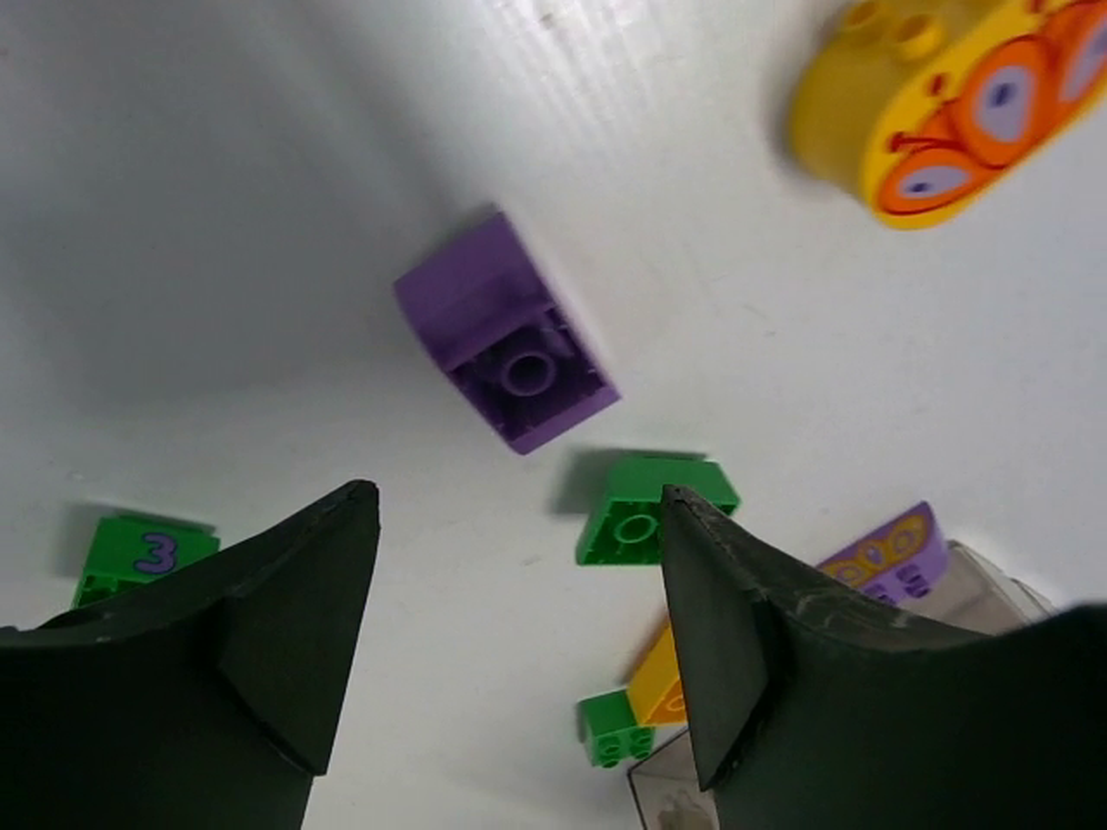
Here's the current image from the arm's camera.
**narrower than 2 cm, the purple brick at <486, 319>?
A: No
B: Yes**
A

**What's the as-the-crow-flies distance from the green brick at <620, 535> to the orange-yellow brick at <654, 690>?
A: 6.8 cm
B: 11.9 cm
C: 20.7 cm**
B

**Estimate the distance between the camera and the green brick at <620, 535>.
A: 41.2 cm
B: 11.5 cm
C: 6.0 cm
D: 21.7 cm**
D

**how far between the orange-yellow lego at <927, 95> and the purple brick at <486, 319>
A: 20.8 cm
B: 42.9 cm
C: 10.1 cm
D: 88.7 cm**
C

